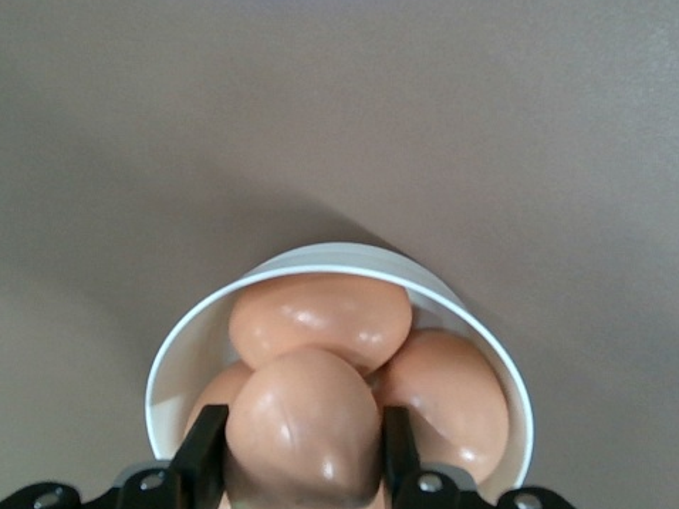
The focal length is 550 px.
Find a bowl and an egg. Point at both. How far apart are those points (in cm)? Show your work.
Bowl: pixel (196, 349), depth ≈ 18.1 cm
Egg: pixel (355, 316), depth ≈ 16.4 cm
Offset in the image plane ≈ 5.4 cm
Depth offset = 18.1 - 16.4 = 1.7 cm
Distance = √(offset in the image plane² + depth offset²) = √(5.4² + 1.7²) = 5.7 cm
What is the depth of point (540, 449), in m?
0.219
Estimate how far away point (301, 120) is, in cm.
17.8
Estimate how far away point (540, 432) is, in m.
0.216
